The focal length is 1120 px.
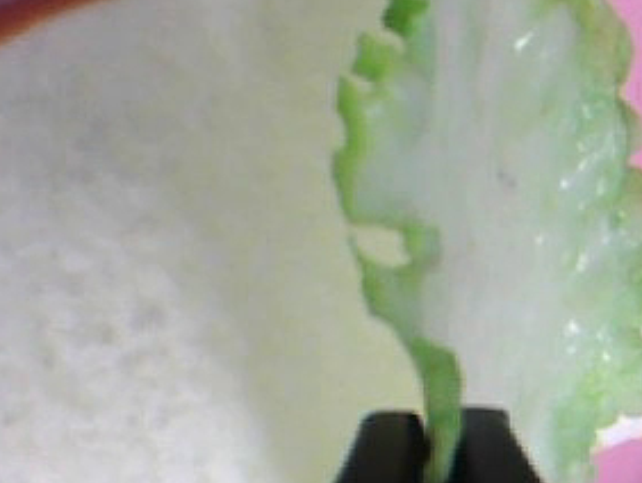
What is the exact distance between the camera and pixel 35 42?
14.8cm

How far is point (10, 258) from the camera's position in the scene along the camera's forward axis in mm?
150

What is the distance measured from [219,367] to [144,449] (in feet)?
0.049

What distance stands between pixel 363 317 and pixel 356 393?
1.2 centimetres

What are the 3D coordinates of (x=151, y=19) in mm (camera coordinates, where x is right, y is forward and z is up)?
(-22, 149, 29)

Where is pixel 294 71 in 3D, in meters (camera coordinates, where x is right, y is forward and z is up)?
(-0.004, 0.156, 0.024)

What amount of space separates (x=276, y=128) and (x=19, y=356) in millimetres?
45

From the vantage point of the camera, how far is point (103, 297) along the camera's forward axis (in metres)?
0.154

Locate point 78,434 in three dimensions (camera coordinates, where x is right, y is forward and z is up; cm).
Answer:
(-3.3, 15.8, -2.6)

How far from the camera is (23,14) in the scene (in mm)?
152

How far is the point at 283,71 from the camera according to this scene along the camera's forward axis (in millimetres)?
155

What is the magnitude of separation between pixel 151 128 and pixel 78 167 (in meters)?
0.010

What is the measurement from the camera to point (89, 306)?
0.154 meters

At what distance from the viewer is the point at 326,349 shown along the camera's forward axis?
167mm

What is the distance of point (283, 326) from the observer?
164 mm

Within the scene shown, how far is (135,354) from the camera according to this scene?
158 millimetres
